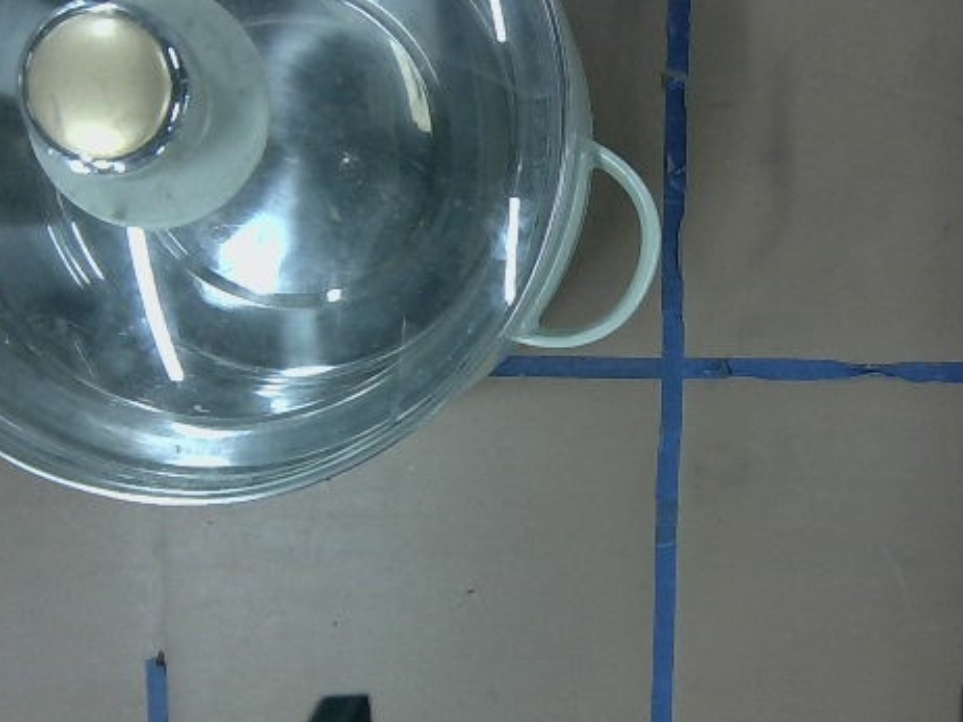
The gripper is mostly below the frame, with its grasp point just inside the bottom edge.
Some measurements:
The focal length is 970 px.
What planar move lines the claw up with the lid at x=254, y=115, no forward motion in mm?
The move is 107 millimetres to the left and 114 millimetres up.

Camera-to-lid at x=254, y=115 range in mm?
Roughly 275 millimetres from the viewpoint.

